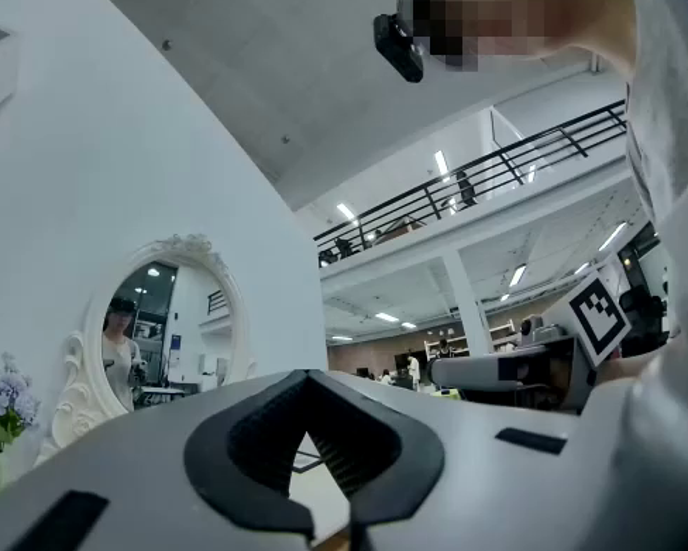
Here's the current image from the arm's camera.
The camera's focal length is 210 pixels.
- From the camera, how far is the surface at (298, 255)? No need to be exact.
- Somewhere near 133 cm.
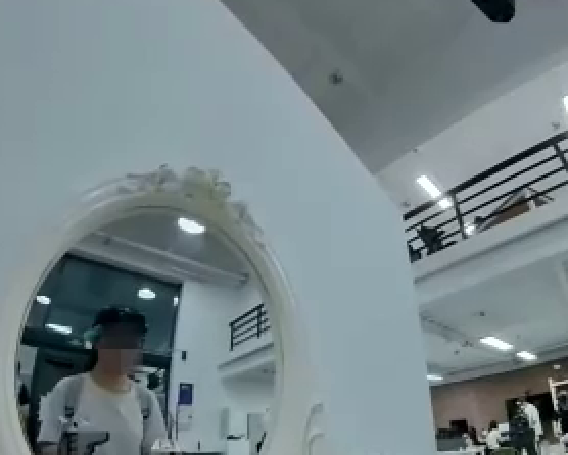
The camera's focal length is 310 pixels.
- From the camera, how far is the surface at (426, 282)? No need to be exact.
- Somewhere near 314 cm.
